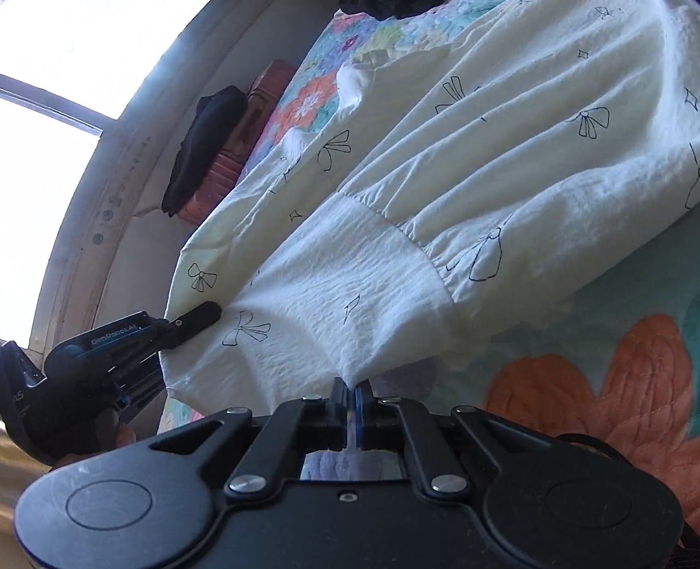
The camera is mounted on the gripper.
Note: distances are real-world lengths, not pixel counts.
How much is the distance from the spot at pixel (591, 404) to the spot at pixel (516, 376)?
4.2 centimetres
Seen from the camera, which is farther off, the spot at pixel (510, 255) or the spot at pixel (516, 376)?
the spot at pixel (516, 376)
Is the spot at pixel (542, 423) nearer to the camera than the spot at pixel (502, 454), or the other way round?
the spot at pixel (502, 454)
The spot at pixel (567, 308) or the spot at pixel (591, 404): which one is nearer the camera?
the spot at pixel (591, 404)
camera to the spot at pixel (485, 146) distance pls
14.5 centimetres
What's the straight distance from the spot at pixel (485, 146) over to the spot at pixel (567, 308)?
8.8 centimetres
